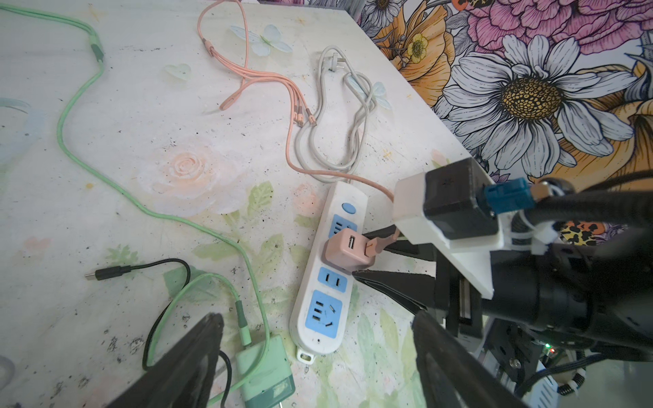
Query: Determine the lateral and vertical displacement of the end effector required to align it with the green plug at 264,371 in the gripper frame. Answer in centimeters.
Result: Shift 4.4 centimeters to the left and 12.6 centimeters down.
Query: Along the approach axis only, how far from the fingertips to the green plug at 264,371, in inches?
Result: 2.1 inches ahead.
